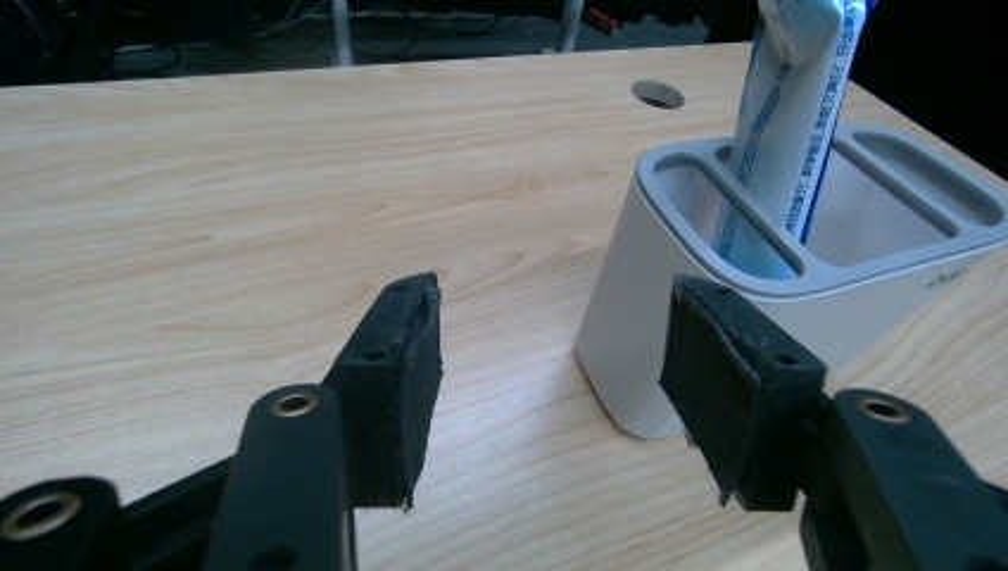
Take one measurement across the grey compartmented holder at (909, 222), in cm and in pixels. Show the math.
Physical span ≈ 17.3 cm
Opposite edges: (583, 323), (965, 171)
Apparent span = √((965 − 583)² + (323 − 171)²) = 411 px
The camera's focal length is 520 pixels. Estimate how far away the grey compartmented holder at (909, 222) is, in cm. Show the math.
Distance = focal length × physical span / apparent span = 520 × 17.3 / 411 = 21.9 cm
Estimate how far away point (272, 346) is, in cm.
24.6
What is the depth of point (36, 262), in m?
0.257
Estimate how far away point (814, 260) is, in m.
0.167
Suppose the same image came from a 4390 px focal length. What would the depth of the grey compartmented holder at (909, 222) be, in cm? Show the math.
Distance = focal length × physical span / apparent span = 4390 × 17.3 / 411 = 184.8 cm
